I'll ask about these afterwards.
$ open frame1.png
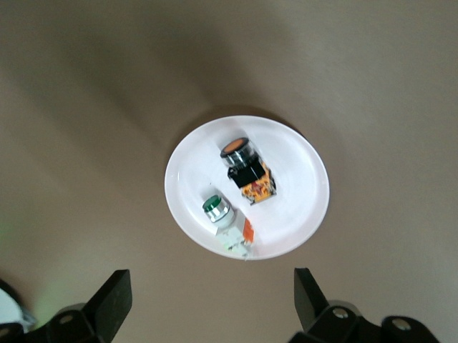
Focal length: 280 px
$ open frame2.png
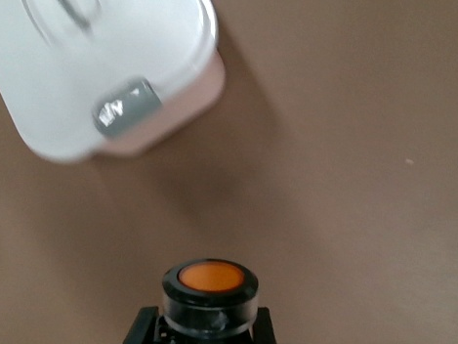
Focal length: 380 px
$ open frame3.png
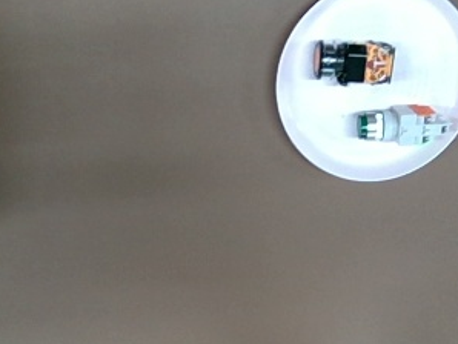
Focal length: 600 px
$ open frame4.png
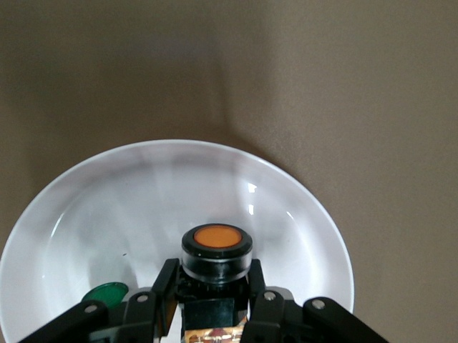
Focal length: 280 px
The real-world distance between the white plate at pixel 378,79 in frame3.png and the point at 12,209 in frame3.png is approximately 37.4 cm.
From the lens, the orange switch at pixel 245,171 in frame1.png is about 28.4 cm away.
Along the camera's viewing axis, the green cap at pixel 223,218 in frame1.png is 31.5 cm out.
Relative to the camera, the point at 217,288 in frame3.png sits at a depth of 63.1 cm.
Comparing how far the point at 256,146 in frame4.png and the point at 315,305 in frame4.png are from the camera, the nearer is the point at 315,305 in frame4.png.
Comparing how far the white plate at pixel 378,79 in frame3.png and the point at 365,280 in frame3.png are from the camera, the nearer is the white plate at pixel 378,79 in frame3.png.
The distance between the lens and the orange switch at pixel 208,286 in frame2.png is 11.9 cm.
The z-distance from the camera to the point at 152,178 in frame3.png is 59.1 cm.
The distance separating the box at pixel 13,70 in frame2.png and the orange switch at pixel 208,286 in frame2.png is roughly 38.6 cm.
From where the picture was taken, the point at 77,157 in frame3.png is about 58.4 cm away.
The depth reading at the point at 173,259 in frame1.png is 39.1 cm.
